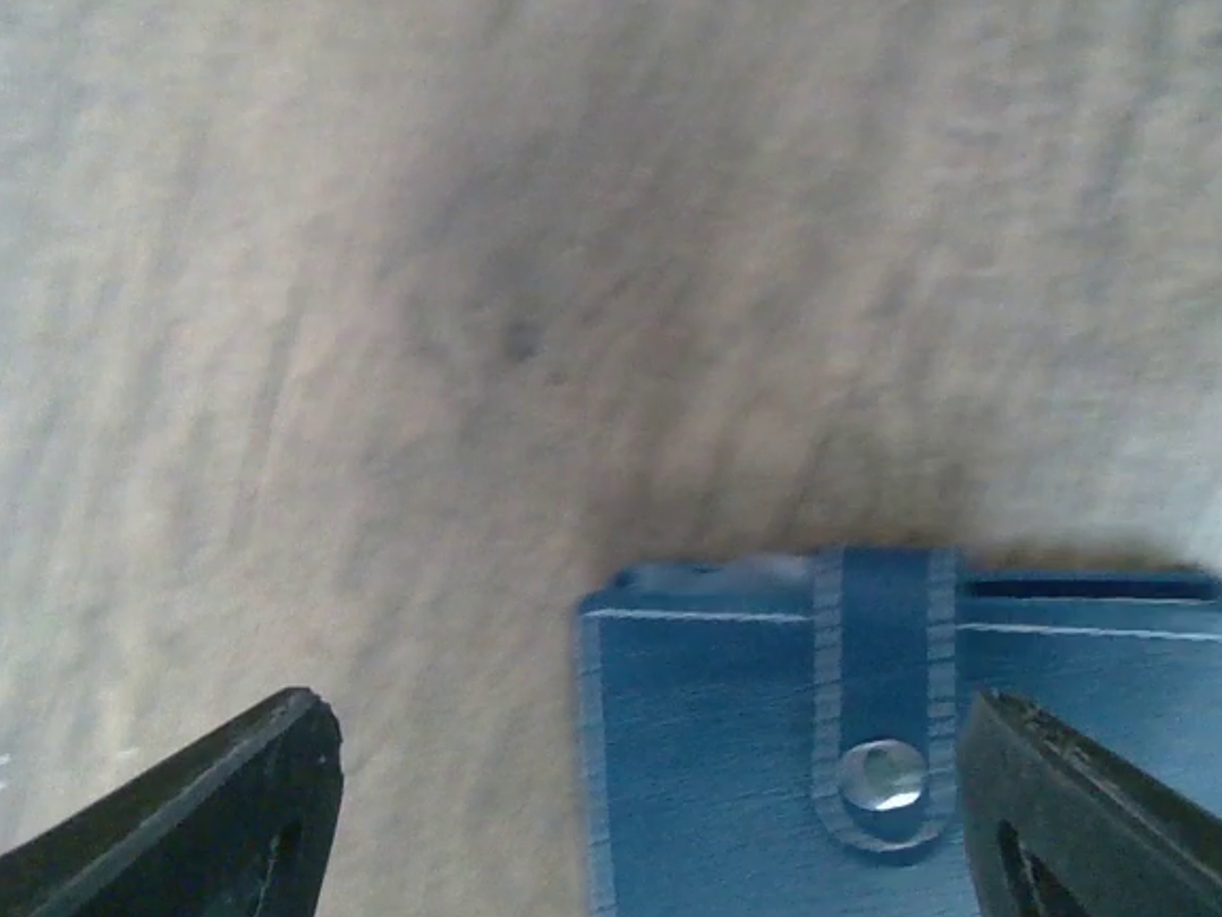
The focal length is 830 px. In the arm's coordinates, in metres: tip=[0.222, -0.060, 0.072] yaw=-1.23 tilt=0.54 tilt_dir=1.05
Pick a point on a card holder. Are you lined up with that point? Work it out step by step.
Card holder: pixel (775, 699)
Going straight down, the gripper lands at: (738, 653)
Offset right in the image ≈ 0.005 m
Offset up in the image ≈ -0.006 m
Image right, in the arm's axes = (cos(yaw), sin(yaw)) = (cos(-1.23), sin(-1.23)) = (0.334, -0.942)
Image up, in the arm's axes = (-sin(yaw), cos(yaw)) = (0.942, 0.334)
Move = offset right × image right + offset up × image up = 0.005 × (0.334, -0.942) + (-0.006) × (0.942, 0.334) = (-0.004, -0.007) m
Target = tip + move = (0.222, -0.060) + (-0.004, -0.007) = (0.218, -0.067) m
Length of the move = √((-0.004)² + (-0.007)²) = 0.008 m
Lined up (within 0.02 m)? 0.008 < 0.02, so yes
